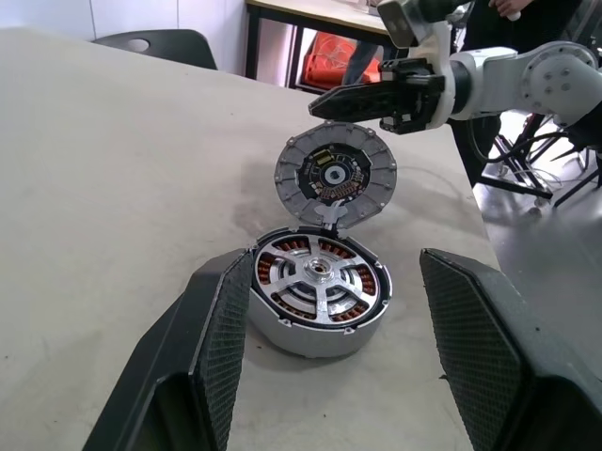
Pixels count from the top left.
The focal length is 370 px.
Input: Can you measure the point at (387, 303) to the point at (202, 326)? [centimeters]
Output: approximately 15.8 centimetres
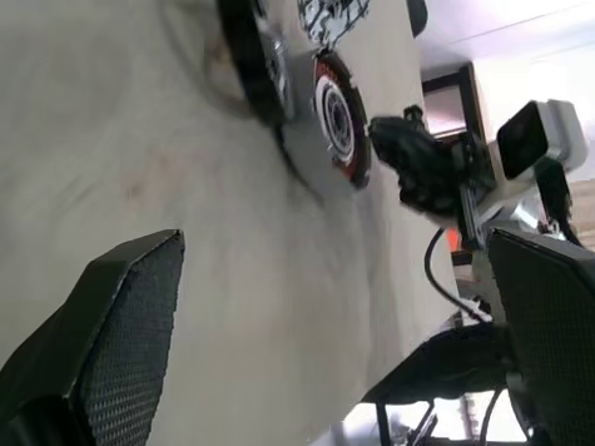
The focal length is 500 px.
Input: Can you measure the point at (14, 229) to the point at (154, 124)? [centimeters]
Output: approximately 7.5 centimetres
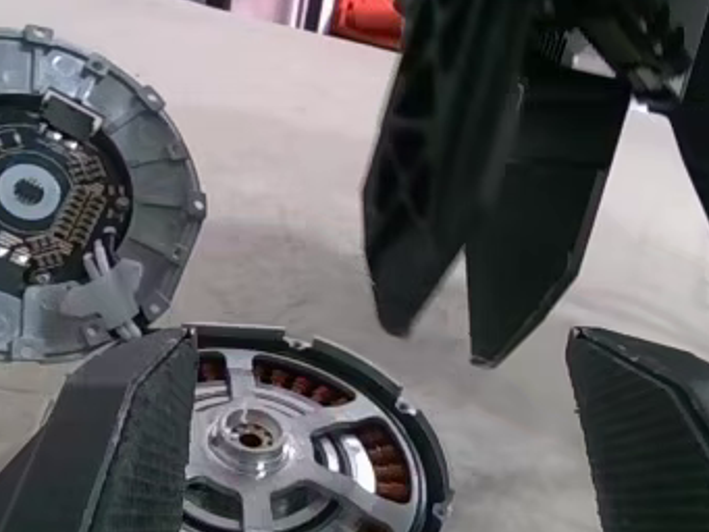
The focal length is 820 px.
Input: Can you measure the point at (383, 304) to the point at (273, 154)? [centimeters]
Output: approximately 22.5 centimetres
